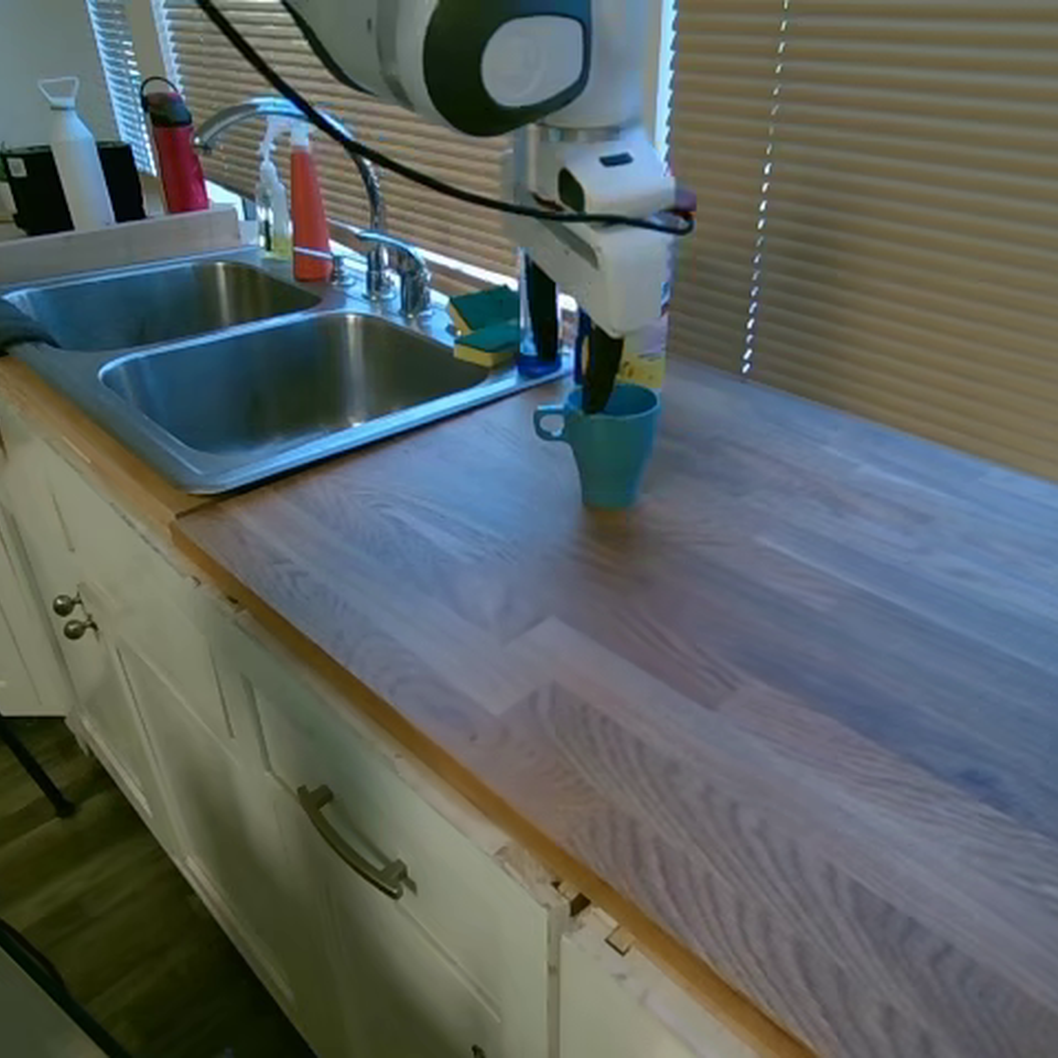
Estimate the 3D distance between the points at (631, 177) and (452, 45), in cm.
14.0
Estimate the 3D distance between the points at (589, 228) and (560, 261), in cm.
7.4
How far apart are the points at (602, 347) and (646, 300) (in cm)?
6.9
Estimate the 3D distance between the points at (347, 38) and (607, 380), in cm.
28.7
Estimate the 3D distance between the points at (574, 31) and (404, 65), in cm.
9.6
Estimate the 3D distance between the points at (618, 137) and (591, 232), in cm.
6.4
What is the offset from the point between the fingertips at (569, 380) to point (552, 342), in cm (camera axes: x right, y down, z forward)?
-1.5, -3.5, 1.8
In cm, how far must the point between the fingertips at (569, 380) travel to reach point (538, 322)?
5.4
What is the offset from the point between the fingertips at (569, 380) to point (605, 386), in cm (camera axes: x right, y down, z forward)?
2.7, 1.3, -4.8
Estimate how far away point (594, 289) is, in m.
0.594
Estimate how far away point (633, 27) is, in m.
0.519
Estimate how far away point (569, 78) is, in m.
0.493
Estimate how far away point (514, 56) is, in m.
0.466
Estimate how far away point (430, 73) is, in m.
0.463
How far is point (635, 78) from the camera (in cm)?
55.0
